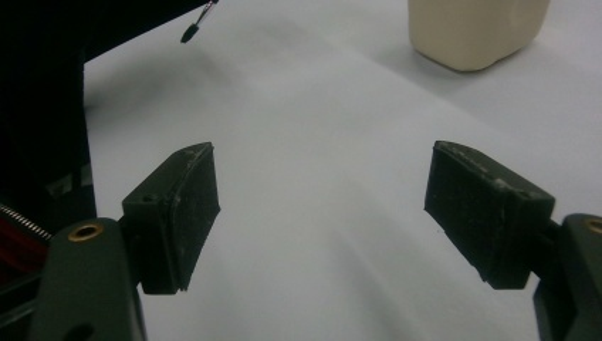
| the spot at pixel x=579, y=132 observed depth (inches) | 7.4 |
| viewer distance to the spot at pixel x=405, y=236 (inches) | 6.8 |
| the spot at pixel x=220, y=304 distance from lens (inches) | 6.9 |
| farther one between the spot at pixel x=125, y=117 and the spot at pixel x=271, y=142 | spot at pixel x=125, y=117 |
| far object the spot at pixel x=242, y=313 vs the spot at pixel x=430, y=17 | spot at pixel x=430, y=17 |
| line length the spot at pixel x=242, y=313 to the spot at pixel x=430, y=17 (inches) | 9.9 |
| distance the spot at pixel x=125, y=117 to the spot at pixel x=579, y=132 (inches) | 16.1 |
